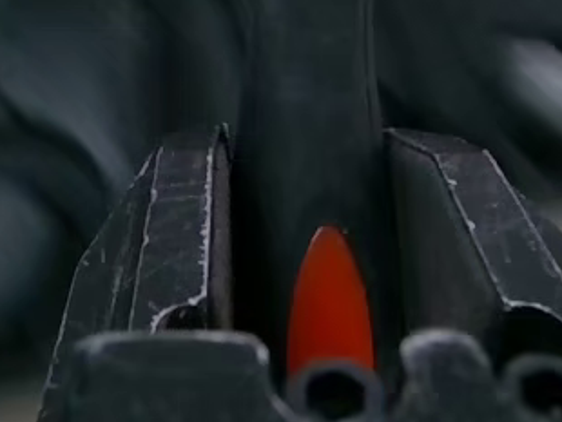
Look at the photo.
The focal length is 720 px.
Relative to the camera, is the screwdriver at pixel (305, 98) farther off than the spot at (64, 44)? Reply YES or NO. NO
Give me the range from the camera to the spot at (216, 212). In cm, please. 7.5 centimeters
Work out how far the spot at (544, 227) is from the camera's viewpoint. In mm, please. 71 millimeters
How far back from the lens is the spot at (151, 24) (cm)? 16.5 centimeters
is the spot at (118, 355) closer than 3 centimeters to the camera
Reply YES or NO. NO
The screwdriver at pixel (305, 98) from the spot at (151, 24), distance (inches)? 3.3 inches
